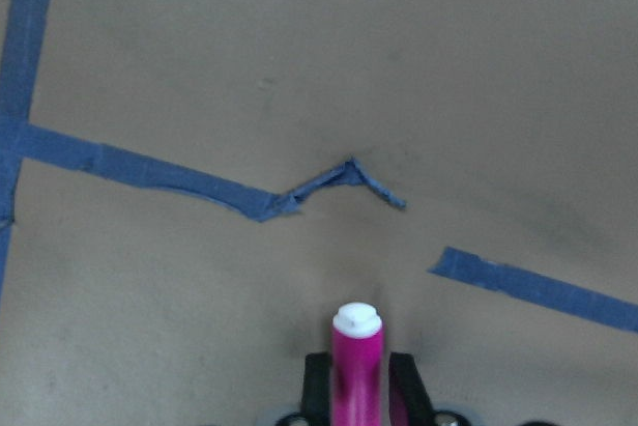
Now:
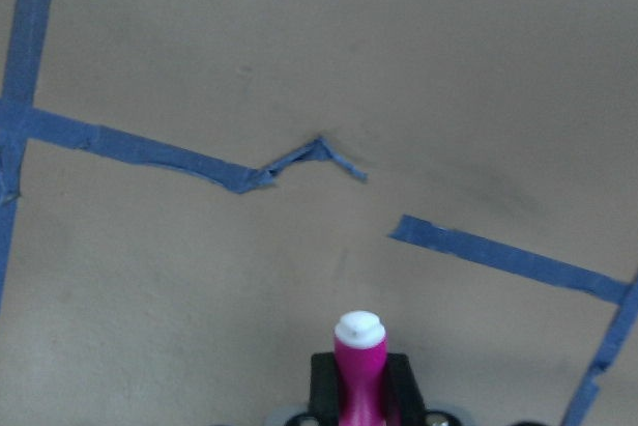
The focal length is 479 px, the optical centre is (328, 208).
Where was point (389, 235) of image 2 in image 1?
[430, 270]
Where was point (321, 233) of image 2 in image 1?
[352, 267]
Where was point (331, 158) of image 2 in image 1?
[365, 182]
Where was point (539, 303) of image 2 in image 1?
[601, 348]
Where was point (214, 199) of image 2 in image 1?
[231, 228]
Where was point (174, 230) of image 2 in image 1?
[185, 262]
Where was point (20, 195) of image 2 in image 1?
[14, 221]
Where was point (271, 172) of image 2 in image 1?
[296, 198]
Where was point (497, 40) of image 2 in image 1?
[561, 47]
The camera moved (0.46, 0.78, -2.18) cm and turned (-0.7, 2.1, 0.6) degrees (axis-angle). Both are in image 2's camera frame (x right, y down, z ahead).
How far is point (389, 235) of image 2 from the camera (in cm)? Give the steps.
Match in image 1: (430, 270)
Lens distortion: small
With the camera's turn undone = (430, 270) rotated by (0.7, -2.1, -0.6) degrees = (412, 263)
Parallax in y = 263 - 235 = 28 px
Pixels from centre = 263 - 208 = 55 px
Depth = (focal length · move down - pixels from centre · move ahead) / parallax = (479 · 0.78 - 55 · (-2.18)) / 28 = (373.62 - (-119.9)) / 28 = 493.52 / 28 = 17.6 cm
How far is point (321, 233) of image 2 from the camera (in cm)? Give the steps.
Match in image 1: (352, 267)
Lens distortion: small
With the camera's turn undone = (352, 267) rotated by (0.7, -2.1, -0.6) degrees = (335, 261)
Parallax in y = 261 - 233 = 28 px
Pixels from centre = 261 - 208 = 53 px
Depth = (focal length · move down - pixels from centre · move ahead) / parallax = (479 · 0.78 - 53 · (-2.18)) / 28 = (373.62 - (-115.54)) / 28 = 489.16 / 28 = 17.5 cm
